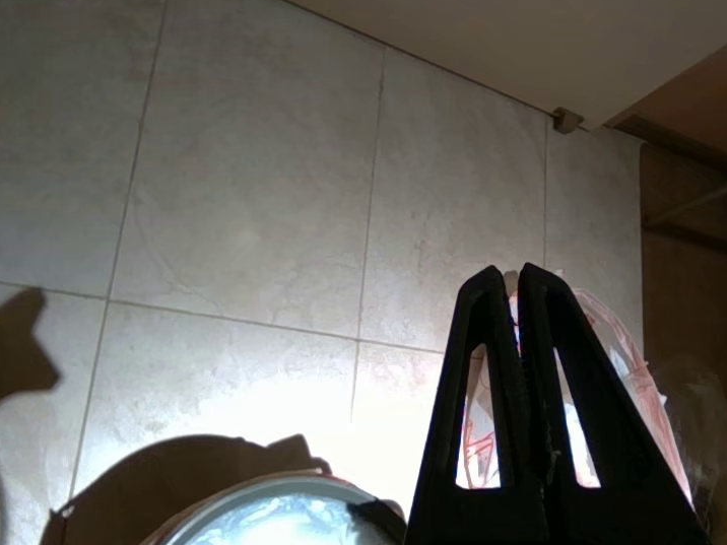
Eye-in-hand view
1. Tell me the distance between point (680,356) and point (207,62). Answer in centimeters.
Estimated: 89.9 cm.
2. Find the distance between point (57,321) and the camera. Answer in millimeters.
That's 790 mm.
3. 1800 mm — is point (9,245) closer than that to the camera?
yes
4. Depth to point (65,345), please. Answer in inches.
It's about 30.9 in away.
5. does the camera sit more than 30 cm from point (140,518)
yes
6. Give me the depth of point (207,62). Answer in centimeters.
Its depth is about 96.0 cm.
